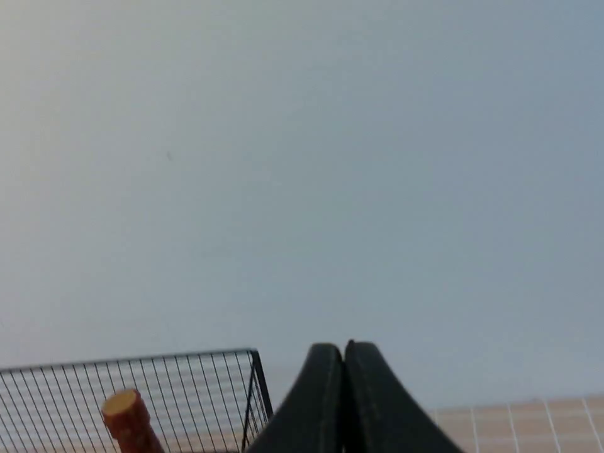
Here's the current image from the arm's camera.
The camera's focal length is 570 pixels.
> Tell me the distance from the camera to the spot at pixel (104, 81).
63.5 cm.
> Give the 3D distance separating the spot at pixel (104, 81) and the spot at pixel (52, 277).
Estimated: 28.9 cm.
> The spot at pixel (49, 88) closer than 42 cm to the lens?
No
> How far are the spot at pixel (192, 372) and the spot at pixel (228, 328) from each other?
I'd say 10.2 cm.
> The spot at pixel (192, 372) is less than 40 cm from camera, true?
No
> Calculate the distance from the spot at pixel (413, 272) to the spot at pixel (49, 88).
My estimate is 46.9 cm.
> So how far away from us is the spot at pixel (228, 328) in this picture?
77.7 cm from the camera.
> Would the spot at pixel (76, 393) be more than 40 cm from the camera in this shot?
Yes
